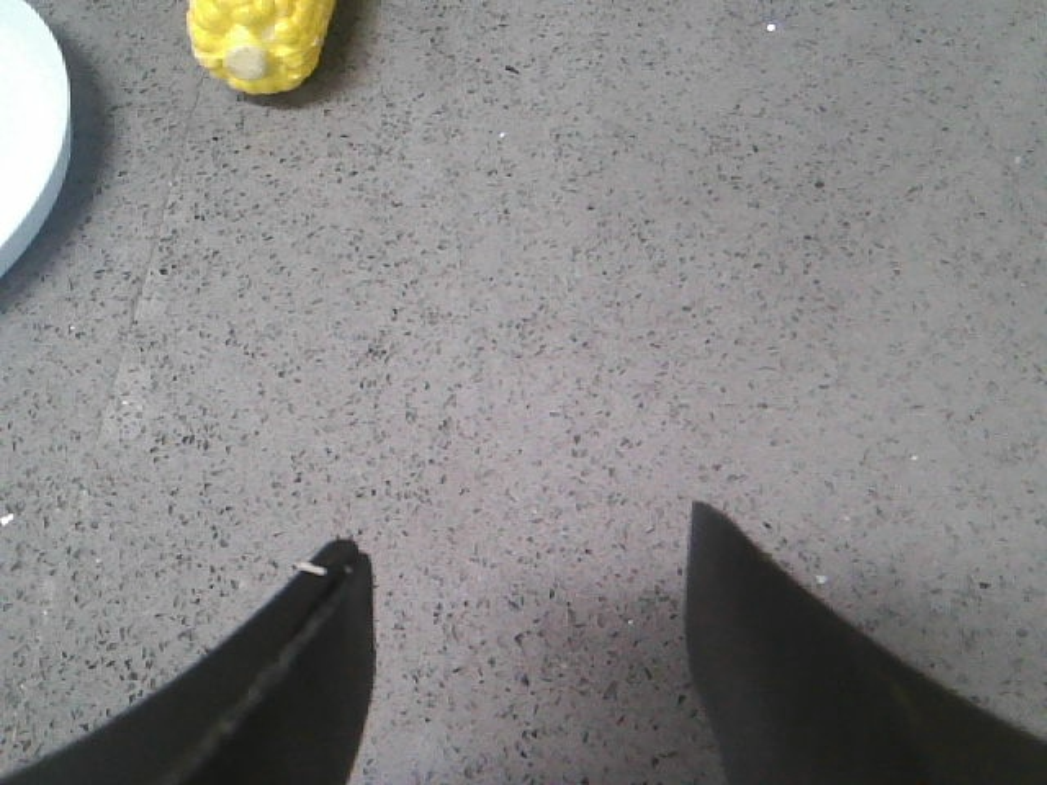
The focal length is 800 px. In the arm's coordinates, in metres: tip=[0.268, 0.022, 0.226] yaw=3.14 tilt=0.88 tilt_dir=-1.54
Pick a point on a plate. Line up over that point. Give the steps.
Plate: at (35, 80)
Going straight down, the gripper lands at: (558, 706)
Offset right in the image ≈ -0.189 m
Offset up in the image ≈ 0.224 m
Image right, in the arm's axes = (cos(yaw), sin(yaw)) = (cos(3.14), sin(3.14)) = (-1.000, 0.002)
Image up, in the arm's axes = (-sin(yaw), cos(yaw)) = (-0.002, -1.000)
Move = offset right × image right + offset up × image up = -0.189 × (-1.000, 0.002) + 0.224 × (-0.002, -1.000) = (0.189, -0.224) m
Goal = tip + move = (0.268, 0.022) + (0.189, -0.224) = (0.457, -0.202) m
Length of the move = √(0.189² + (-0.224)²) = 0.293 m
Lined up before the move (within 0.02 m)? 0.293 ≥ 0.02, so no
